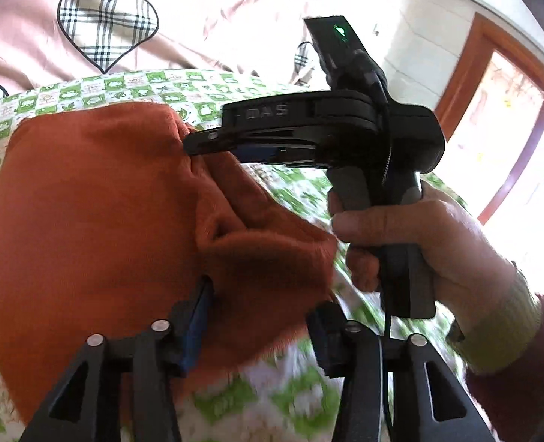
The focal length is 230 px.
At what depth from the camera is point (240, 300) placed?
0.126 m

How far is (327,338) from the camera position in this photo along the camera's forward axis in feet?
0.257

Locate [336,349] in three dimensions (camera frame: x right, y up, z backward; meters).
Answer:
(0.024, -0.047, -0.073)

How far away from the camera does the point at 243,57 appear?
449 millimetres

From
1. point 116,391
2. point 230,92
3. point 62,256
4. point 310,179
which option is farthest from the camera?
point 230,92

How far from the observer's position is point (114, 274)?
0.389ft

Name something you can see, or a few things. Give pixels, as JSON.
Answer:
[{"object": "window", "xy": [516, 150]}]

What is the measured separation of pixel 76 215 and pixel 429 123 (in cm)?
23.0

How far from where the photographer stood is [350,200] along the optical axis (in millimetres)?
127

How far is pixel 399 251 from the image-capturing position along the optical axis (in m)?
0.110

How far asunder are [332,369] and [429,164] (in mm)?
107

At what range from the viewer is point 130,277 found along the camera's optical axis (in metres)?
0.123

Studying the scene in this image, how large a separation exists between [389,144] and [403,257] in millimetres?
59

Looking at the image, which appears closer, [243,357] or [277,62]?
[243,357]

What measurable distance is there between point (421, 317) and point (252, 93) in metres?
0.464

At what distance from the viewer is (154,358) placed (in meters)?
0.057

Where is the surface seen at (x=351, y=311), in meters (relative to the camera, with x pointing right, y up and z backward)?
(0.066, -0.073, -0.172)

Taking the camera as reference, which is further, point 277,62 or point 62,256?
point 277,62
